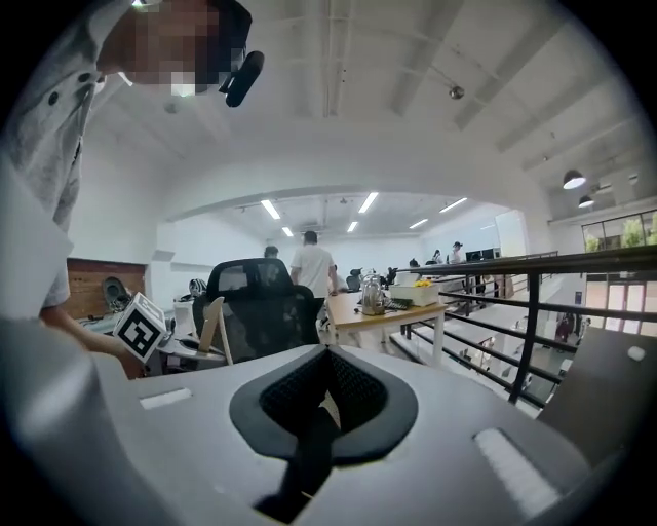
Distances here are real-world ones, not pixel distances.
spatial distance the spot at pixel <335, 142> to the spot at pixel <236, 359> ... 2.60 metres
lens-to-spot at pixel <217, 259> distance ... 3.42 metres
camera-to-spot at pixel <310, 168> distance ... 1.85 metres
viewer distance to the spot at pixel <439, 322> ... 0.93 metres
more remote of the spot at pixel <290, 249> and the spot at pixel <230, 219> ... the spot at pixel <290, 249>
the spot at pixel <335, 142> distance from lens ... 1.88 metres
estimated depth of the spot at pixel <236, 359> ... 0.52 metres
